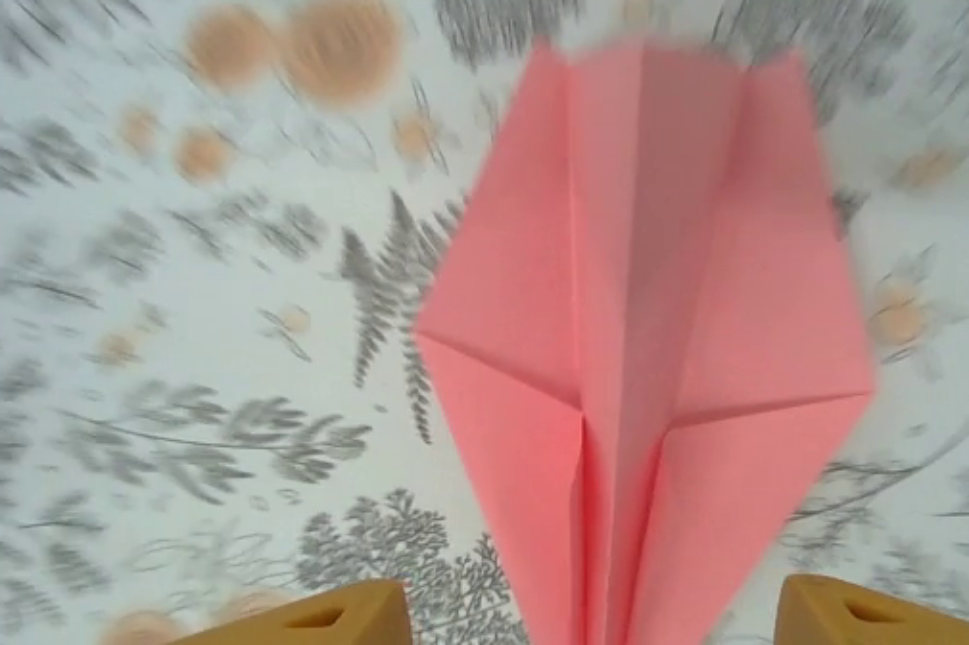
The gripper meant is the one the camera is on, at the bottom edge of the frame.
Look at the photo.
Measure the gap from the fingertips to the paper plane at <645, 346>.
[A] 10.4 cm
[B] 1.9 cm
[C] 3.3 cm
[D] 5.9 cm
A
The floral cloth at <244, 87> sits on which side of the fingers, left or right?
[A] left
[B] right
A
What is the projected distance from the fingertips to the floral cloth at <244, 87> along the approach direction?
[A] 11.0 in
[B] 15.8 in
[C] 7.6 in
C
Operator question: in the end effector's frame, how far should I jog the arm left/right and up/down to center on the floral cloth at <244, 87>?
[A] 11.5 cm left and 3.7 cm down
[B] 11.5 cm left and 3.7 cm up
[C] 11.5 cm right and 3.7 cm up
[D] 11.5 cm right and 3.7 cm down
B
